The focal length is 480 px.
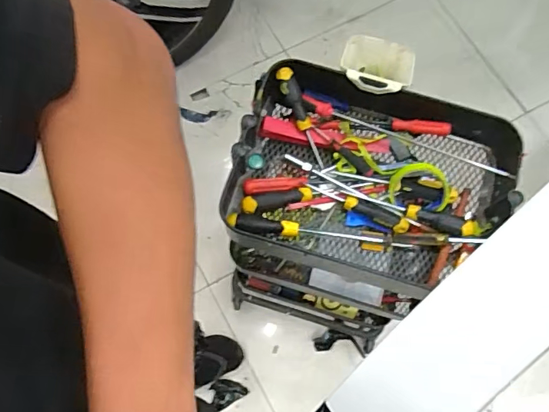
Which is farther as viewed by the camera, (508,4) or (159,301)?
(508,4)

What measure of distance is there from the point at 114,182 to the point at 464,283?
0.606 ft

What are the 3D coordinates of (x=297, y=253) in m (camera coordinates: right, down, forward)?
(0.034, 0.069, 0.702)

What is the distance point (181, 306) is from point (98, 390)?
5.4 centimetres

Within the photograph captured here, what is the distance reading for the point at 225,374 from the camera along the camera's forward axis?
1362 mm

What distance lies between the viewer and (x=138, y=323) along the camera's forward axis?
0.233m

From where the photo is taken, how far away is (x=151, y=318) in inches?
9.29

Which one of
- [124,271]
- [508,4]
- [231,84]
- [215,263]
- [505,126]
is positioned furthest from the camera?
[508,4]

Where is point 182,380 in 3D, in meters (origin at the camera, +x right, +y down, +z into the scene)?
(-0.045, 0.086, 0.237)

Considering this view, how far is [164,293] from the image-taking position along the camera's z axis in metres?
0.242

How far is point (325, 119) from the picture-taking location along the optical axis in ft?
2.667

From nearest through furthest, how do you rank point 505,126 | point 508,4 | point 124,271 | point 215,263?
point 124,271 < point 505,126 < point 215,263 < point 508,4

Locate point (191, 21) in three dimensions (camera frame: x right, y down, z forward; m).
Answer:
(-0.261, -0.581, 1.518)

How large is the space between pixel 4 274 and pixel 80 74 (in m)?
0.109

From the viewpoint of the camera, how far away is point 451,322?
0.808 ft

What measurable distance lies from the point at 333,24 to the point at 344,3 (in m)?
0.107

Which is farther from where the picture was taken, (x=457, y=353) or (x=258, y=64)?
(x=258, y=64)

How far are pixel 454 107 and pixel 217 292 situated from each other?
2.996 ft

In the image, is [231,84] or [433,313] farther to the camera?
[231,84]

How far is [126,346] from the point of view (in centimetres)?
22.9

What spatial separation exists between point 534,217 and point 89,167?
0.222 meters

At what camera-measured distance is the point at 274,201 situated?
77.9 centimetres

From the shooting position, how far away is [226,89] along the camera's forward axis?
5.453 ft
